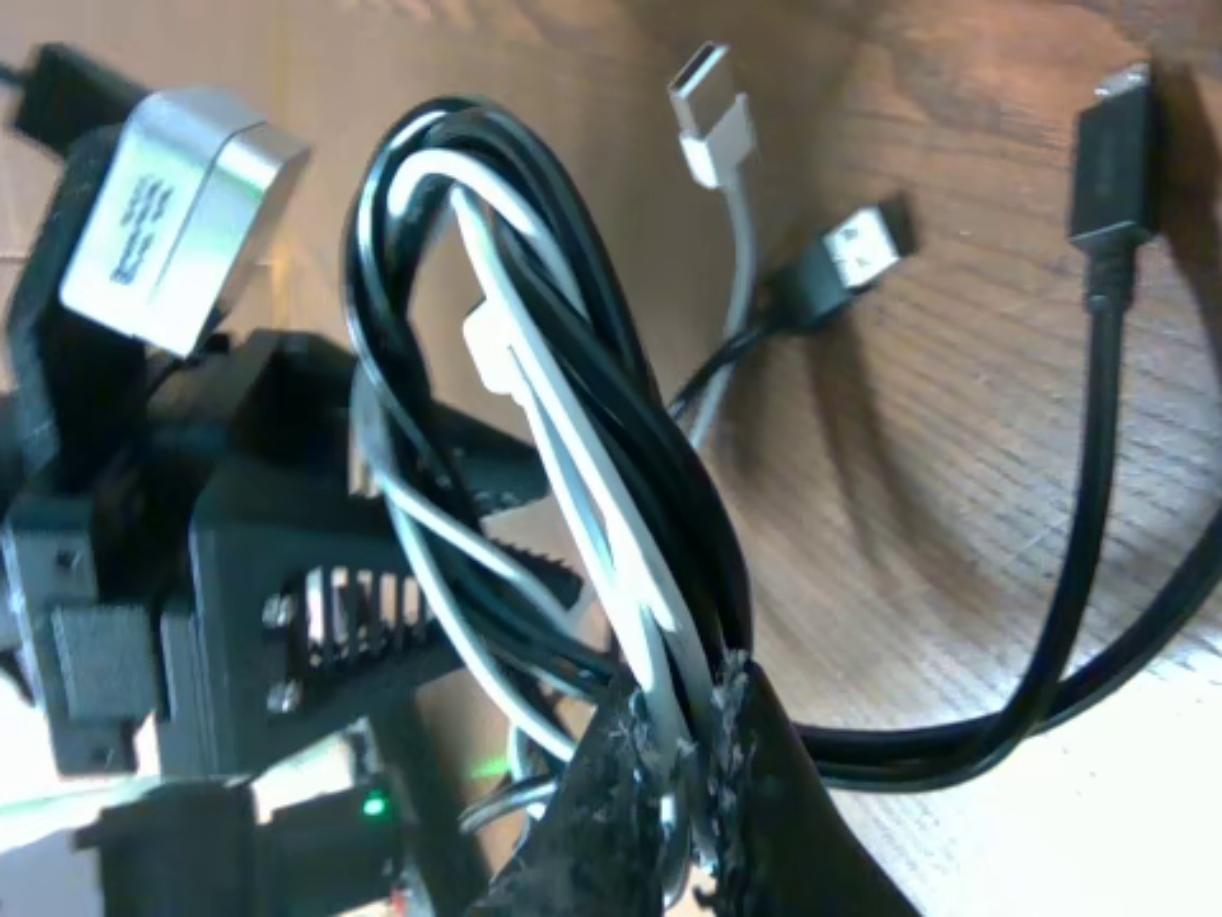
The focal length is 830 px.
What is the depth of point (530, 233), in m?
0.101
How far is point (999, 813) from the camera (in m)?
0.147
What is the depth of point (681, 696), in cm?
9.0
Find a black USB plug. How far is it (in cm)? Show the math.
Location: (1113, 177)
Edge pixels: (1111, 307), (1118, 73)
Size in pixels = √((1118 - 1111)² + (307 - 73)²) = 234 px
Actual size ≈ 3.5 cm
Depth = focal length × actual size / size in pixels = 830 × 3.5 / 234 = 12.4 cm
